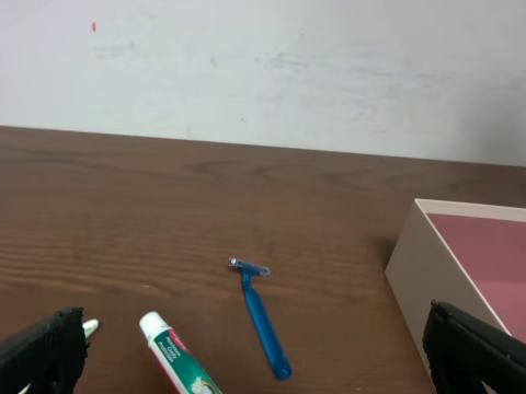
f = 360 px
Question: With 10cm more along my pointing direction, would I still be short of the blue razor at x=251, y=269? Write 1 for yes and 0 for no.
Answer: 1

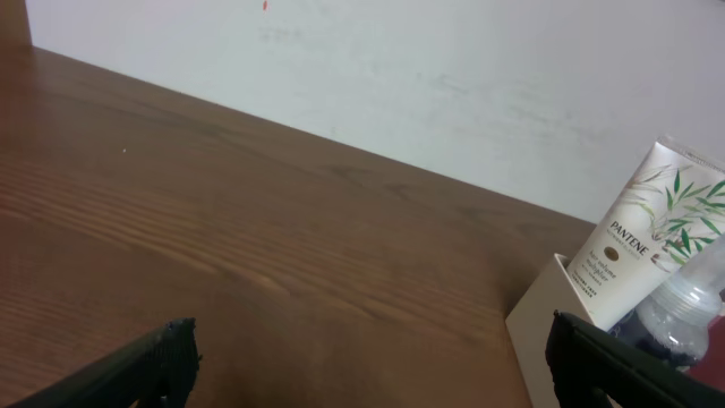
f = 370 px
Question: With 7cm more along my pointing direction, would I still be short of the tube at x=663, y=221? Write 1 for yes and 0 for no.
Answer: 1

